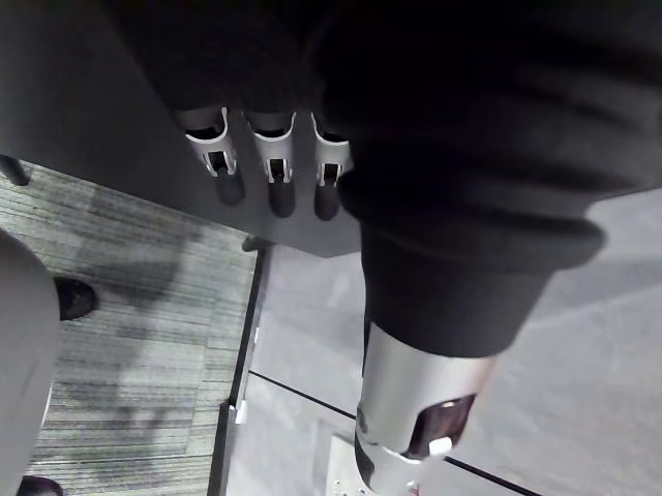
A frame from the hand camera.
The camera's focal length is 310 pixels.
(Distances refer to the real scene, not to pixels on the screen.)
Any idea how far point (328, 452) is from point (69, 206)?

614 millimetres.

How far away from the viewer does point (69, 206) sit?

560 millimetres.

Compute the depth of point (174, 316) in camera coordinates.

660 millimetres.

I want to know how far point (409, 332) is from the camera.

68 millimetres.

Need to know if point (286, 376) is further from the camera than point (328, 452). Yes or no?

Yes.

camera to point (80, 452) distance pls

563 millimetres.

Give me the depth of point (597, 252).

56 millimetres.

